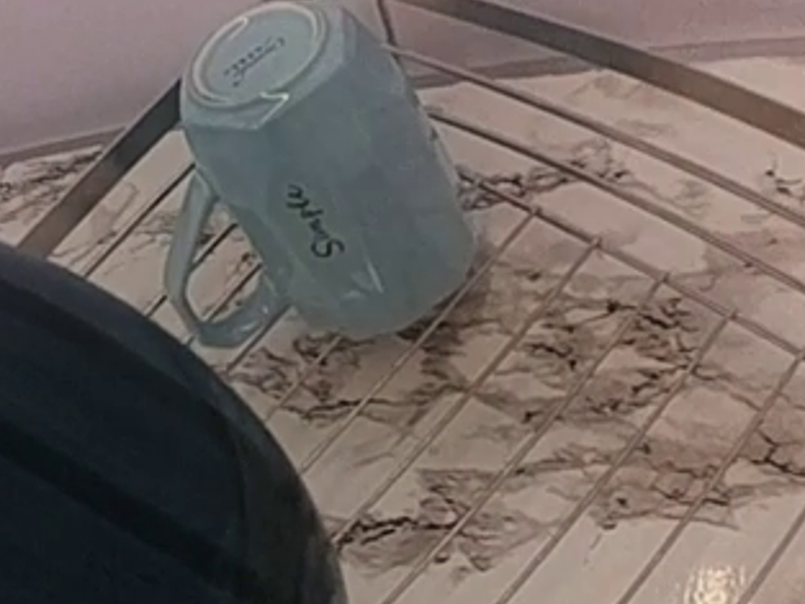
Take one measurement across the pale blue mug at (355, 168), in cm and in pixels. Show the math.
Physical size ~ 8.9 cm
Edges: (192, 178), (449, 163)
Size in the image = sqrt((449 - 192)**2 + (178 - 163)**2) = 257 px
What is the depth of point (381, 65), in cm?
26.7
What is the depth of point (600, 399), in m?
0.31
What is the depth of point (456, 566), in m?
0.30
